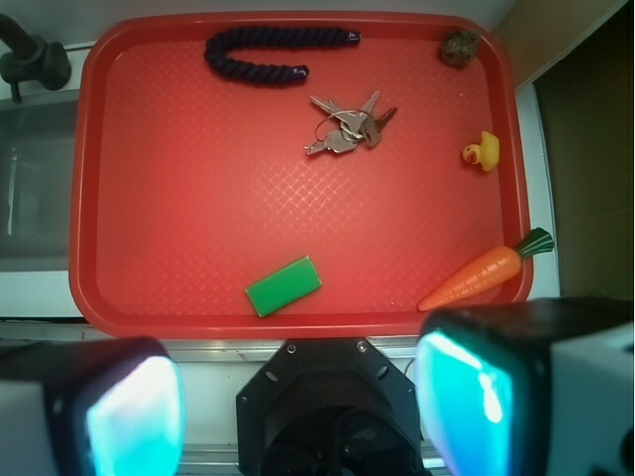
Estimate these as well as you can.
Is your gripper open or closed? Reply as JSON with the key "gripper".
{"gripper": "open"}
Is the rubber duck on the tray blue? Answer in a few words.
No, the duck is yellow.
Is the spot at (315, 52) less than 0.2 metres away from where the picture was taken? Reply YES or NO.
NO
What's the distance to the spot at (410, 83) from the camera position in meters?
It's roughly 0.314 metres from the lens.
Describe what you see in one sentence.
A red tray holds a dark piece of rope, a bunch of keys, a small round brownish object, a toy duck, a green block and a carrot, with your gripper's glowing fingers at the bottom of the view.
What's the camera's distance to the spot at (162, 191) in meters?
Roughly 0.301 metres.
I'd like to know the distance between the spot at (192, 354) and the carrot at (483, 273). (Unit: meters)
~0.268 metres
